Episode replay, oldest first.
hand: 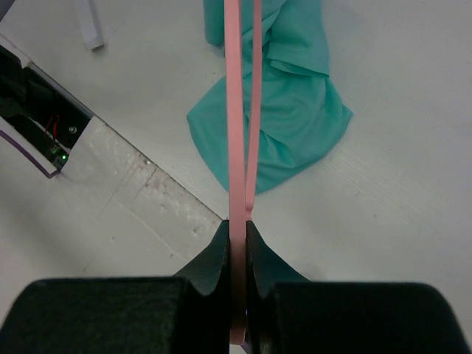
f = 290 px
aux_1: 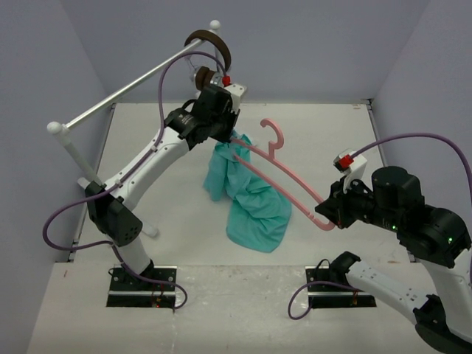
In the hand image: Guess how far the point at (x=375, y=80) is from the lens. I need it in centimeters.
44.3 cm
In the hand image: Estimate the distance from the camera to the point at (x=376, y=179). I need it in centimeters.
43.0 cm
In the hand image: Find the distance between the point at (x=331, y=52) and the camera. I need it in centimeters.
46.1 cm
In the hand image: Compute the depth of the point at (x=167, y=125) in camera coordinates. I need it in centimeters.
50.9 cm
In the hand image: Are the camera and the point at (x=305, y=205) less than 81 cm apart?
yes
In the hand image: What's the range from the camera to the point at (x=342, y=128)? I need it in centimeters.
43.3 cm
